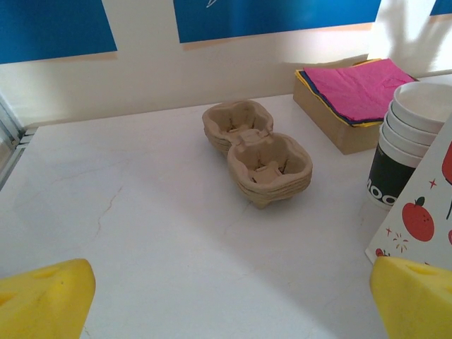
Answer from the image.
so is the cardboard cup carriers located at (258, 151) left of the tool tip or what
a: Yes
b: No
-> b
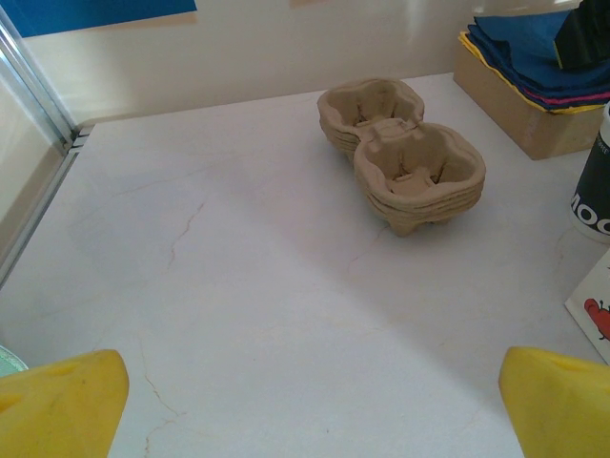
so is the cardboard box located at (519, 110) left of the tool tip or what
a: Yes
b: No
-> b
